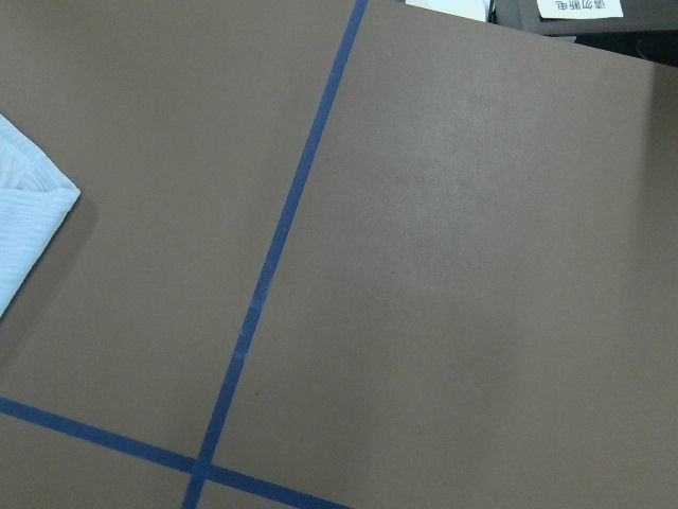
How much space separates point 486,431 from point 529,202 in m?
0.17

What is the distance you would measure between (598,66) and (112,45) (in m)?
0.41

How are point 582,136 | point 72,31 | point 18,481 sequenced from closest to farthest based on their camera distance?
point 18,481 < point 582,136 < point 72,31

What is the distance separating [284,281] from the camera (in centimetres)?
36.5

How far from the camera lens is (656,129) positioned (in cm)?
39.5

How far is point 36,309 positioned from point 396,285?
266mm

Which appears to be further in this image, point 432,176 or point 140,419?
point 432,176

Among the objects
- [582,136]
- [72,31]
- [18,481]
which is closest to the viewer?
[18,481]

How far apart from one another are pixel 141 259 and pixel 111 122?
12.0 centimetres

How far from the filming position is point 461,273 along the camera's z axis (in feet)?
1.20

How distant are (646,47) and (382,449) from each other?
43.8 cm

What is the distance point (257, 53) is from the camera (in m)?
0.41

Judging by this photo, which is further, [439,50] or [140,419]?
[439,50]

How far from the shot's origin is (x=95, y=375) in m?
0.35

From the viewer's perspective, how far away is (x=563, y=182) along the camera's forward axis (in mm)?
384

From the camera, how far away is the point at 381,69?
1.344ft

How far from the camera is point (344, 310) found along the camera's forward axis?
0.36m

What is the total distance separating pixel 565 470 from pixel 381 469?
12.4 centimetres

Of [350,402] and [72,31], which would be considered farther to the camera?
[72,31]

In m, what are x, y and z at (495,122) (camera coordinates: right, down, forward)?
(0.126, -0.106, 0.397)

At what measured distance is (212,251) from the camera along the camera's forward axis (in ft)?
1.22

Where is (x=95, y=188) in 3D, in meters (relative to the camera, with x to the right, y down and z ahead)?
(-0.192, -0.051, 0.384)

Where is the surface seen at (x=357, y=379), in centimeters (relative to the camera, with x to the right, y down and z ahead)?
(1.2, 8.9, 34.7)
